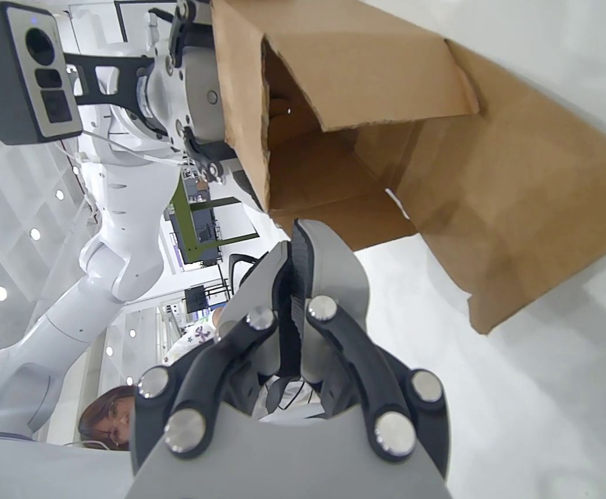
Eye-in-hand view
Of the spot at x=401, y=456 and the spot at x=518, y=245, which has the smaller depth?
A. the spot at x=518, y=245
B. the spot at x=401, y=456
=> B
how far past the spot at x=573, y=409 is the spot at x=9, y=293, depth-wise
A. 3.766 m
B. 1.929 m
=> A
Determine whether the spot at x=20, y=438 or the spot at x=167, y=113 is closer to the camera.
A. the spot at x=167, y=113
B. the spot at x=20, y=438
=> A
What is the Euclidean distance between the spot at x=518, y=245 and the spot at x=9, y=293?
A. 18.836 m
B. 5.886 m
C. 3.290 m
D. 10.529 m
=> B
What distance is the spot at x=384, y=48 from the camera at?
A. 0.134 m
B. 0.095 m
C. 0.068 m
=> B
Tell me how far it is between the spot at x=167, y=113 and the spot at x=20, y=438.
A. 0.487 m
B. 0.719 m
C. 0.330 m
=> A
